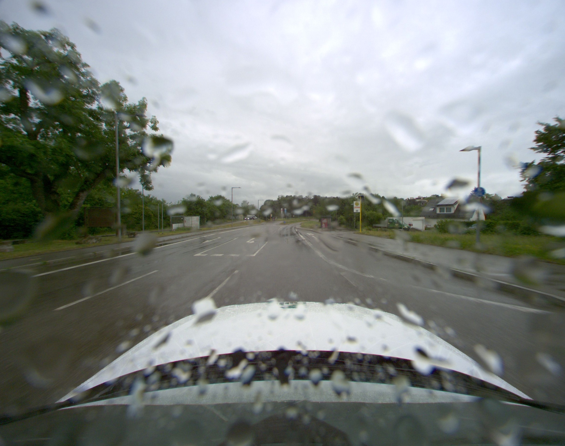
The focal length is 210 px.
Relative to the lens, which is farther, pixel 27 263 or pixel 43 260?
pixel 43 260

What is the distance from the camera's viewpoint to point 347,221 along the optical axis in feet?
149

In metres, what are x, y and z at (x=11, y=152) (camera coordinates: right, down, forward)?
(-11.77, -2.91, 9.04)

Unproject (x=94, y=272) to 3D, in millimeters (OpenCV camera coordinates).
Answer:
(-5442, 1422, 5997)

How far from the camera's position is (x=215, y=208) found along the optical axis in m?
57.7

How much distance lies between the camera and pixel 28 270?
20.8ft

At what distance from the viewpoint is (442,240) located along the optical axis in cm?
1115

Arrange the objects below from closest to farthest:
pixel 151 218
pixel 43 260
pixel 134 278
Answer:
1. pixel 134 278
2. pixel 43 260
3. pixel 151 218

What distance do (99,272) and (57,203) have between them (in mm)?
13235

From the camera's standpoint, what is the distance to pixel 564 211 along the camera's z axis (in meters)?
13.5

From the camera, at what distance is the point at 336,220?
57.6 meters

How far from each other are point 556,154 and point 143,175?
2992cm

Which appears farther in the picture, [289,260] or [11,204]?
[11,204]

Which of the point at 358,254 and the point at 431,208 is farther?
the point at 431,208

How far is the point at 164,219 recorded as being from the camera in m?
37.8

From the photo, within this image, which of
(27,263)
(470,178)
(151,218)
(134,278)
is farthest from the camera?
(151,218)

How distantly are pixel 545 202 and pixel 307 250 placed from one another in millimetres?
23815

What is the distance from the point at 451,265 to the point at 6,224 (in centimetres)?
3499

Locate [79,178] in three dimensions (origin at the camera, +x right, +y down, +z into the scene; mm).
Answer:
(-15946, -3333, 16302)

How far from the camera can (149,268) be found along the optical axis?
6583 millimetres

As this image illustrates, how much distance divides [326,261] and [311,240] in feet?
25.2

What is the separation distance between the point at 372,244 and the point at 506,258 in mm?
5178

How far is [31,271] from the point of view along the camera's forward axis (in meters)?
6.16
